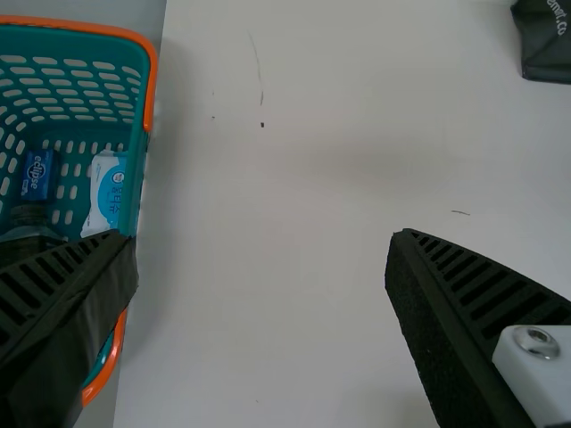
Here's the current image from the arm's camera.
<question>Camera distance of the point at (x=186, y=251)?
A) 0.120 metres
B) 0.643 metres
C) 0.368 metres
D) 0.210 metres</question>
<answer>C</answer>
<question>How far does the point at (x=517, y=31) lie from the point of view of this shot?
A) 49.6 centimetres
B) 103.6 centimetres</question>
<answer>A</answer>
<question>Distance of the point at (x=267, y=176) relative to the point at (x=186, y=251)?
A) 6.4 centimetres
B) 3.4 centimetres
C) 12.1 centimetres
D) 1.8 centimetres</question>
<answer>C</answer>
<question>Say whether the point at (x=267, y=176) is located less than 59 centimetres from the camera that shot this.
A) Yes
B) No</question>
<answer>A</answer>
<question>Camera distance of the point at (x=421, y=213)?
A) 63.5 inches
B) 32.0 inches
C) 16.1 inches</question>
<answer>C</answer>
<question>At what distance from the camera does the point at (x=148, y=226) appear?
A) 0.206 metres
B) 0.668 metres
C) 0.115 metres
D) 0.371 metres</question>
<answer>D</answer>
